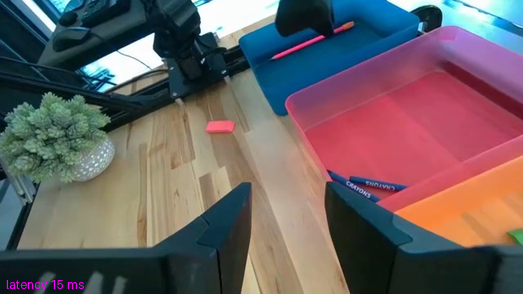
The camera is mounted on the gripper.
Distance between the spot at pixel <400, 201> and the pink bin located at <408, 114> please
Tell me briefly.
About 15.7 cm apart.

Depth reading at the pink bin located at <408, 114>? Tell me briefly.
36.7 cm or so.

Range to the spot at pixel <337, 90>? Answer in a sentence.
It's 37.5 cm away.

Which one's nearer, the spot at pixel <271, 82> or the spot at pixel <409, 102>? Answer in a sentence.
It's the spot at pixel <409, 102>.

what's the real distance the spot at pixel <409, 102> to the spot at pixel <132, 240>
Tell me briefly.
Approximately 43.8 cm.

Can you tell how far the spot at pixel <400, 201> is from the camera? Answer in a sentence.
Its depth is about 26.4 cm.

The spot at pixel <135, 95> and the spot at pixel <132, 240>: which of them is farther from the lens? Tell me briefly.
the spot at pixel <135, 95>

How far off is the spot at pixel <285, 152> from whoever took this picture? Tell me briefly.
Estimated at 38.7 cm.

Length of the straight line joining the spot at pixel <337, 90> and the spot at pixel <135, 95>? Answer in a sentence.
My estimate is 42.5 cm.

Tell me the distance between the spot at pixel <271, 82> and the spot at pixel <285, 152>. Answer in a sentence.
My estimate is 17.3 cm.

